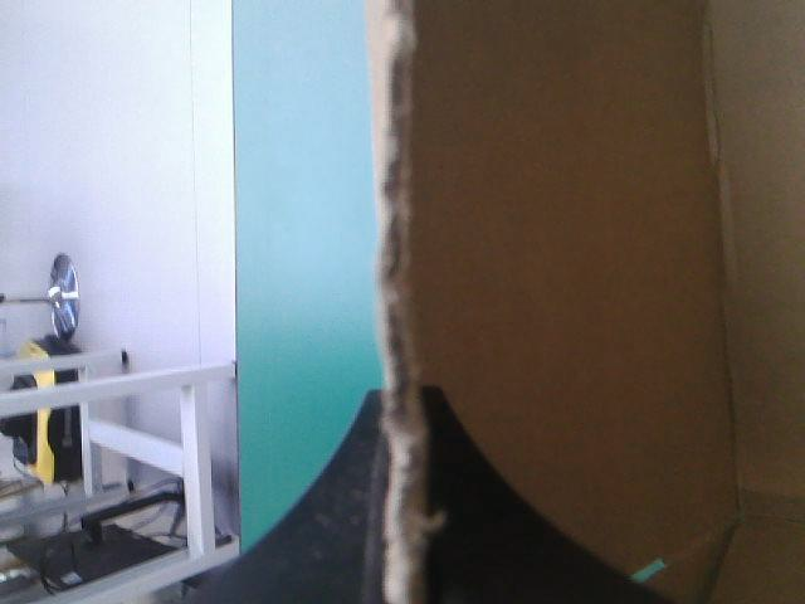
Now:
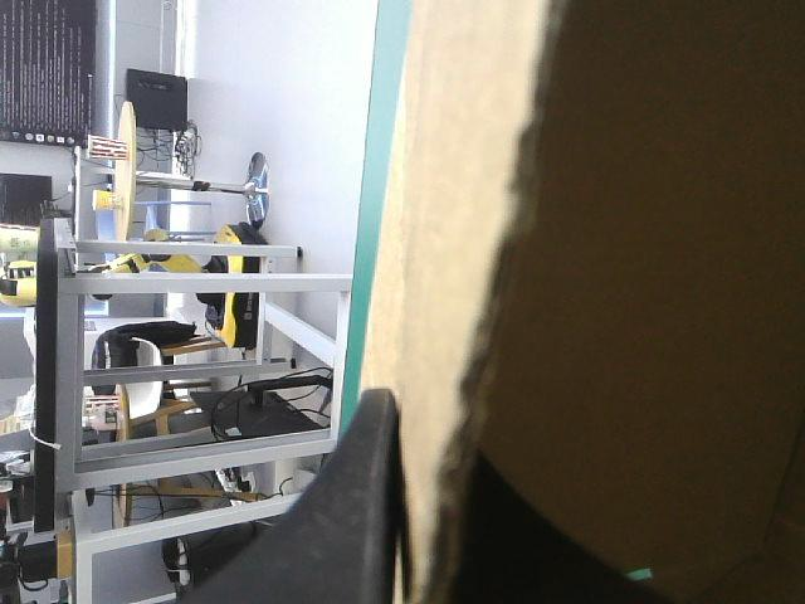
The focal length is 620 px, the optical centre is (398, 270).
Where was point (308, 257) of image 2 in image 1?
[136, 360]
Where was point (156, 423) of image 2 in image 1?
out of view
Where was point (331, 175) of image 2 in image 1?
[154, 268]
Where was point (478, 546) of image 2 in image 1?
on the gripper
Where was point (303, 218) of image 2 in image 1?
[125, 319]
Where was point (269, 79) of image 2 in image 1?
[67, 178]
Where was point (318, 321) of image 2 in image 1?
[158, 428]
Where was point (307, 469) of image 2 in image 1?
[165, 600]
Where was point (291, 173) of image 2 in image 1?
[105, 273]
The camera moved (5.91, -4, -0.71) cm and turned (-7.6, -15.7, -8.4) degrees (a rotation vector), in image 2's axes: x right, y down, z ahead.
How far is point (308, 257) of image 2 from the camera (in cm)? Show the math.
Match in image 1: (136, 360)
Lens distortion: small
Corrected for the turn = (136, 360) rotated by (7.6, 15.7, 8.4) degrees = (317, 249)
Disparity in x = 317 − 308 = 9 px, too small to triangulate
Depth ≈ 312.8 cm
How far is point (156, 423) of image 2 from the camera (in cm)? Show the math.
Match in image 1: out of view, so can't triangulate
Depth ≈ 333.3 cm
